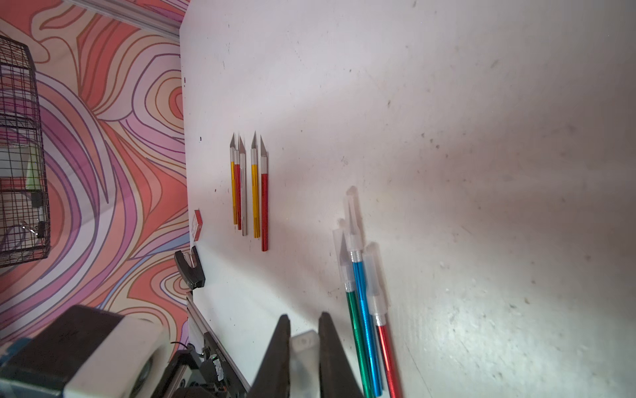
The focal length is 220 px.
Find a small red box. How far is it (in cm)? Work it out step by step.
Location: (197, 223)
Edges: (193, 241), (199, 210)
Apparent span = sqrt((199 - 193)**2 + (241 - 210)**2) = 32 px
Physical span ~ 7.5 cm
Depth = focal length * physical span / apparent span = 220 * 7.5 / 32 = 51.6 cm
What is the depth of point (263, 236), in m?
0.29
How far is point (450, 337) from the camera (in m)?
0.13
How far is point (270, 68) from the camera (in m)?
0.27
